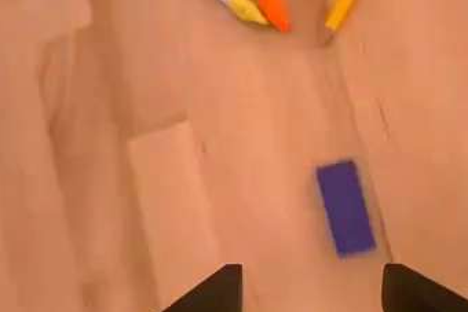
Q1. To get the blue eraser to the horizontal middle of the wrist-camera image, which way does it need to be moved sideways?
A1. left

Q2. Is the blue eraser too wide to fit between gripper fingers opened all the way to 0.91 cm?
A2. Yes.

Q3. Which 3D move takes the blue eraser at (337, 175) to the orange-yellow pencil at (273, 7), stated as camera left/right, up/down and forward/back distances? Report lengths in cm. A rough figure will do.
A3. left by 3, up by 9 and forward by 1

